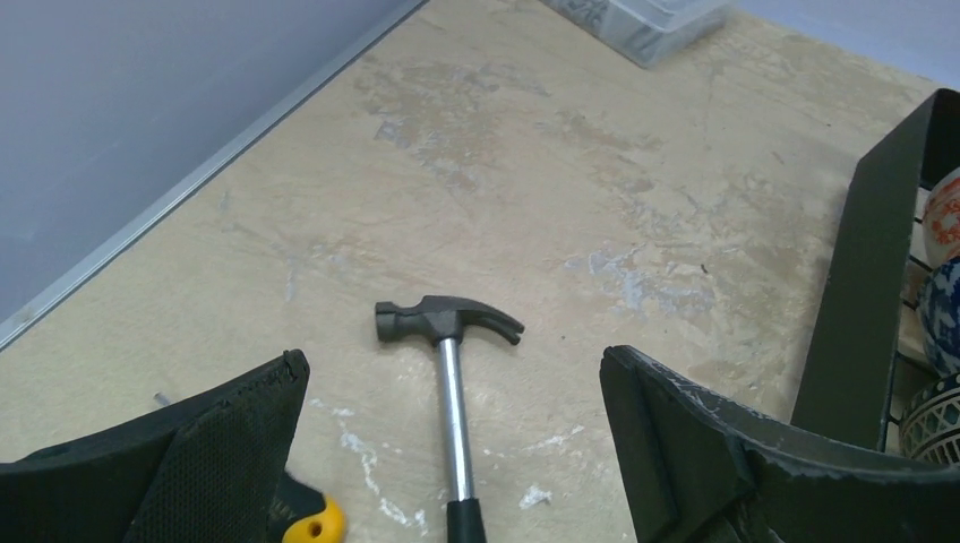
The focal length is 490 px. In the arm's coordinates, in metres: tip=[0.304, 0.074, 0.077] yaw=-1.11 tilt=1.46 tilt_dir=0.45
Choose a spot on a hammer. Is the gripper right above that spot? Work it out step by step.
Hammer: at (438, 319)
Spot straight below the gripper: (449, 418)
Offset right in the image: about -0.007 m
Offset up in the image: about 0.042 m
Image right, in the arm's axes = (cos(yaw), sin(yaw)) = (cos(-1.11), sin(-1.11)) = (0.445, -0.896)
Image up, in the arm's axes = (-sin(yaw), cos(yaw)) = (0.896, 0.445)
Move = offset right * image right + offset up * image up = -0.007 * (0.445, -0.896) + 0.042 * (0.896, 0.445) = (0.035, 0.025) m
New position = tip + move = (0.304, 0.074) + (0.035, 0.025) = (0.339, 0.099) m
Distance to move = sqrt(0.035^2 + 0.025^2) = 0.043 m
Lined up (within 0.02 m)? 0.043 >= 0.02, so no
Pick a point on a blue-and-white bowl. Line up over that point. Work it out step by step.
Blue-and-white bowl: at (937, 296)
Spot straight below the gripper: (449, 418)
Offset right in the image: about 0.205 m
Offset up in the image: about 0.049 m
Image right, in the arm's axes = (cos(yaw), sin(yaw)) = (cos(-1.11), sin(-1.11)) = (0.445, -0.896)
Image up, in the arm's axes = (-sin(yaw), cos(yaw)) = (0.896, 0.445)
Move = offset right * image right + offset up * image up = 0.205 * (0.445, -0.896) + 0.049 * (0.896, 0.445) = (0.135, -0.162) m
New position = tip + move = (0.304, 0.074) + (0.135, -0.162) = (0.439, -0.088) m
Distance to move = sqrt(0.135^2 + (-0.162)^2) = 0.211 m
Lined up before the move (within 0.02 m)? 0.211 >= 0.02, so no
